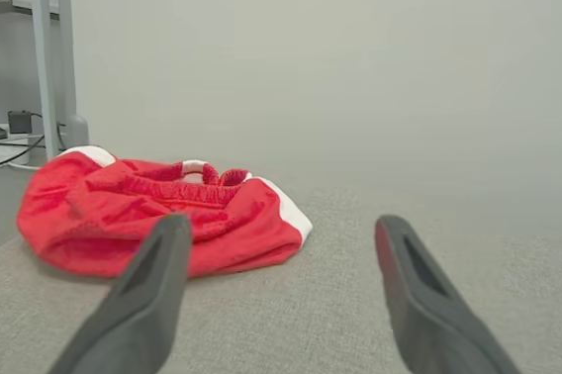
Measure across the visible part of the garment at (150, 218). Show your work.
Real span ≈ 22.2 cm
Endpoints: (22, 201), (304, 239)
Span in pixels = sqrt((304 - 22)^2 + (239 - 201)^2) = 285 px
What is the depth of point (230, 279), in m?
0.341
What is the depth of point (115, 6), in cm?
84.9
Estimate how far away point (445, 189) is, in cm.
80.1
